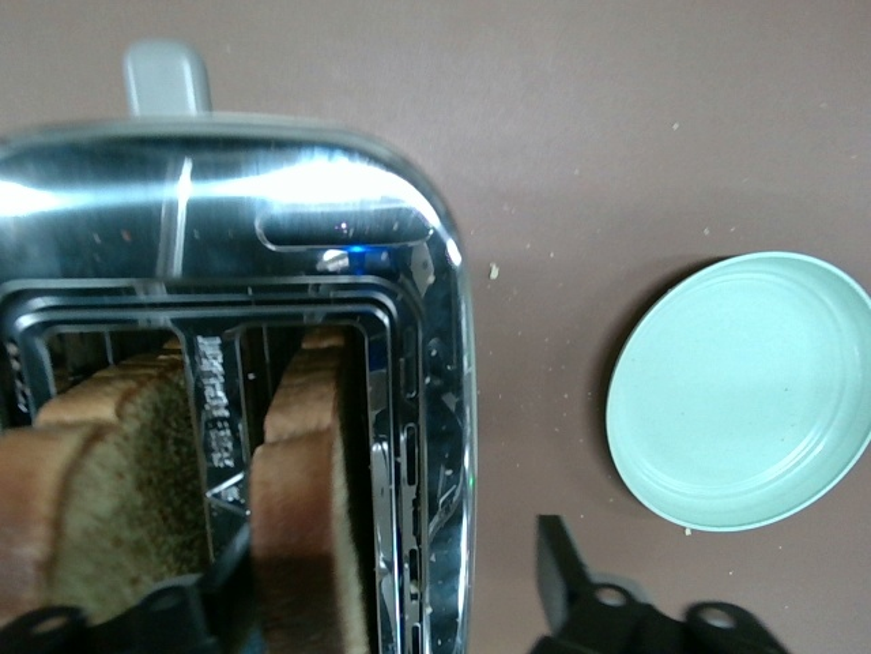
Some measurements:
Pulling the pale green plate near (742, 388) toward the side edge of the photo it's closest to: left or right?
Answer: Right.
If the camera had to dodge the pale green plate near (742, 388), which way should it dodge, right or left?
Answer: Left.
